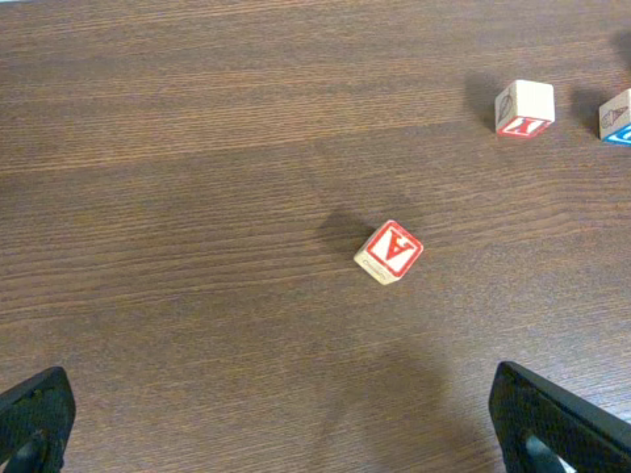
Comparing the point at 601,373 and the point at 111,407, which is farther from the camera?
the point at 601,373

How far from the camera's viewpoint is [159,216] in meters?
0.296

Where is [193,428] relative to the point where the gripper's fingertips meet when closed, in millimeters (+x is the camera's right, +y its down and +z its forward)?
(-70, 89, 172)

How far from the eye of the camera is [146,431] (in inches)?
10.31

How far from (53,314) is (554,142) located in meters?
0.402

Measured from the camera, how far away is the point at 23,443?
0.073m

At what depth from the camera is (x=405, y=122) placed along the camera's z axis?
13.63 inches

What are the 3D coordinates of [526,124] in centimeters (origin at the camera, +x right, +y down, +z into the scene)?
(16.1, -8.6, 33.7)

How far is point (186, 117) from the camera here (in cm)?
31.7

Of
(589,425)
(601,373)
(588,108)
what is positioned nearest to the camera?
(589,425)

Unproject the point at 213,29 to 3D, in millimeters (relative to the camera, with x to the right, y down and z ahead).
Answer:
(-83, -168, 339)

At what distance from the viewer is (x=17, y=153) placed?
0.953 ft

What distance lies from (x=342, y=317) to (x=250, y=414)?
8.9 centimetres

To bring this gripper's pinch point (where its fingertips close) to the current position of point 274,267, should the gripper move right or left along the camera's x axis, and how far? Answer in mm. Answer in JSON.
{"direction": "left", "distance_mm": 22}

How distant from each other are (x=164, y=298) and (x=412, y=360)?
0.575 ft

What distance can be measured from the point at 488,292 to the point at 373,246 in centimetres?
10.3

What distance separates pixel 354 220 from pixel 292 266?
0.058 meters

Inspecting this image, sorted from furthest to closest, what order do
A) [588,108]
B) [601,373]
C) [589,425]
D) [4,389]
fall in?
1. [588,108]
2. [601,373]
3. [4,389]
4. [589,425]

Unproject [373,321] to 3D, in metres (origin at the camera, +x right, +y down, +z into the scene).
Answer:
(0.040, 0.060, 0.303)

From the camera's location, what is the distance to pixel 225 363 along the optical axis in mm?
280

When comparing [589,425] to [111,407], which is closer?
[589,425]

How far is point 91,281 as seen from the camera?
10.94 inches

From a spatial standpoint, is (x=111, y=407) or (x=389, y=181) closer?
(x=111, y=407)

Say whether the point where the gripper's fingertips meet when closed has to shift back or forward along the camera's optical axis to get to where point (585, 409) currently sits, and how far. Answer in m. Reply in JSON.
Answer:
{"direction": "back", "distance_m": 0.019}

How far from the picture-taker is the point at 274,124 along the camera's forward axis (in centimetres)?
32.8

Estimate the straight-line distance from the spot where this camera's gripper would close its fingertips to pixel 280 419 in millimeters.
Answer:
203

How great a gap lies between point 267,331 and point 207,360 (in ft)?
0.145
